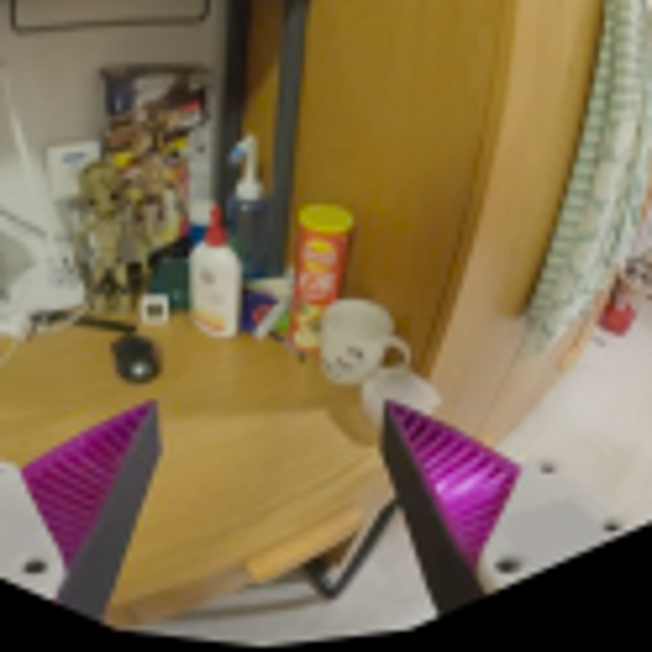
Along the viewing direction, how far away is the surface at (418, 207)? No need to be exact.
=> about 55 centimeters
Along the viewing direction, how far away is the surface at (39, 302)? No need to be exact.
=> about 66 centimeters
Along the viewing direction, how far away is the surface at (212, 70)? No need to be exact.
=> about 71 centimeters
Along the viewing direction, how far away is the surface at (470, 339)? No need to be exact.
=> about 66 centimeters
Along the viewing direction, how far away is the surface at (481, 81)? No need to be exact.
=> about 41 centimeters
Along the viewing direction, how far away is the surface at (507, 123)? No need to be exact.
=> about 42 centimeters
